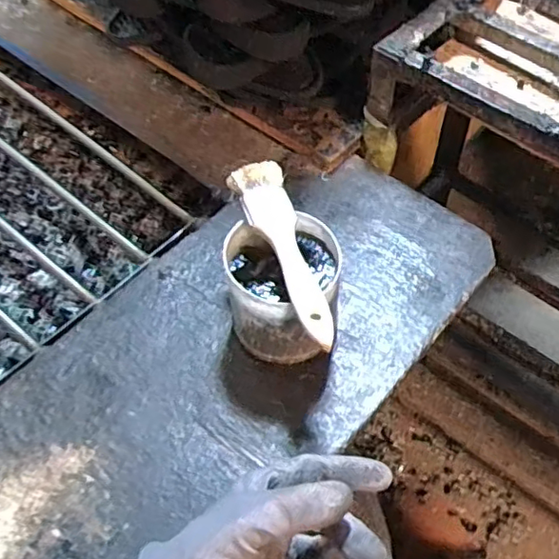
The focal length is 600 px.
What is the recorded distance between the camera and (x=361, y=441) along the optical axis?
1.172 m

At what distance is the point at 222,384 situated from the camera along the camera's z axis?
1.625ft

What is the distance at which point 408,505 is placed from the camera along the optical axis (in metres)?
1.122

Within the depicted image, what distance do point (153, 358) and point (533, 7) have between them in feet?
1.739

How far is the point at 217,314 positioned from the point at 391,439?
75.2 cm

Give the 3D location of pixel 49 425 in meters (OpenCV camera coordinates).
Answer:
(-0.173, 0.111, 0.484)

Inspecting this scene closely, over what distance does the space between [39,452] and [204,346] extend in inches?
5.61

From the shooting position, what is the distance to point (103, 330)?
53.2cm

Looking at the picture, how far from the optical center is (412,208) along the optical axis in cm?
60.1

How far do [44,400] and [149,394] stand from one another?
80 millimetres

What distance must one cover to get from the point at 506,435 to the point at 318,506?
971mm

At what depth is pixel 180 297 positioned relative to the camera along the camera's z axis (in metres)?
0.548

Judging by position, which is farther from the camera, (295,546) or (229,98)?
(229,98)

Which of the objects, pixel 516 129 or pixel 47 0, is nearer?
pixel 516 129

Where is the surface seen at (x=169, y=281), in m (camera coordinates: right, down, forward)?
(-0.097, 0.001, 0.555)

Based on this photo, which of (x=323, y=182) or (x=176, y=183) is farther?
(x=176, y=183)

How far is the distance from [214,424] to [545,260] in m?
1.200

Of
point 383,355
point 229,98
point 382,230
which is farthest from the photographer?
point 229,98

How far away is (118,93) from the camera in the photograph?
72.9cm

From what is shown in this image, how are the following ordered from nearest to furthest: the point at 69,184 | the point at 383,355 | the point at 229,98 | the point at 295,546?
the point at 295,546 < the point at 383,355 < the point at 229,98 < the point at 69,184

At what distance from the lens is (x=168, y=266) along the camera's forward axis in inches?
22.14

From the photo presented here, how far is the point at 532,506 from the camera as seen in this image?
111.7 cm

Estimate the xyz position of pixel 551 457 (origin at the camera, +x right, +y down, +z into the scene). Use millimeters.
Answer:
(557, 364, 1180)
